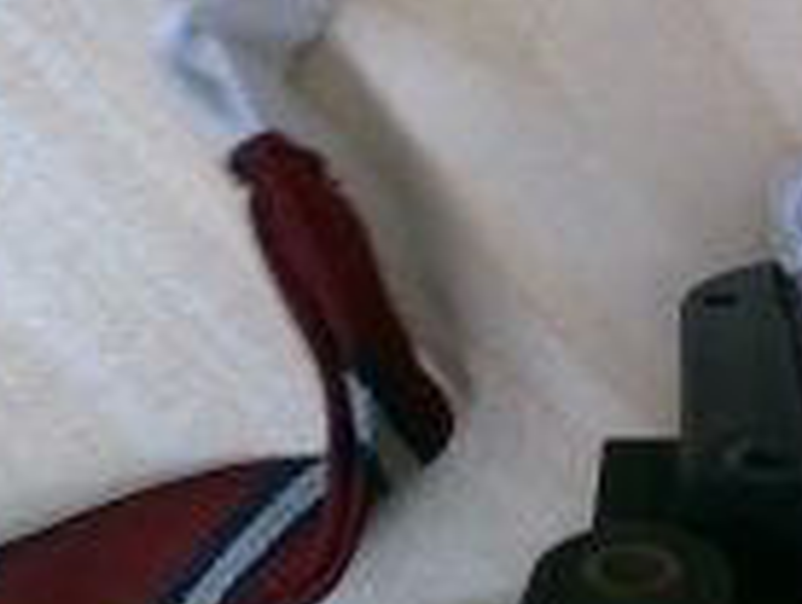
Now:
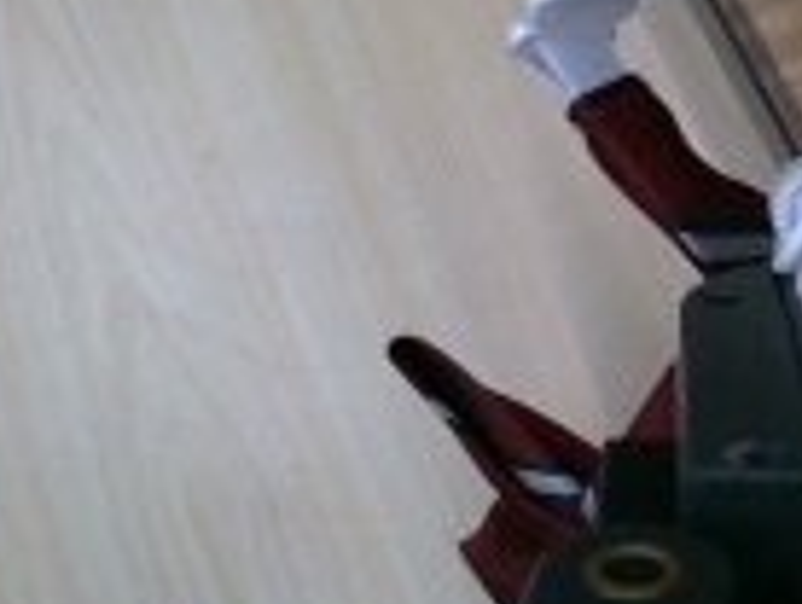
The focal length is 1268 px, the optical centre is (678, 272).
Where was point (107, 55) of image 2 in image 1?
out of view
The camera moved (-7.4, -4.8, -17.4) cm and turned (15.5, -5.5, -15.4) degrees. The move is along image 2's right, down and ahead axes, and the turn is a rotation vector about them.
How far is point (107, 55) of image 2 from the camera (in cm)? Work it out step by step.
Same point in image 1: out of view, so can't triangulate
Depth ≈ 32.4 cm
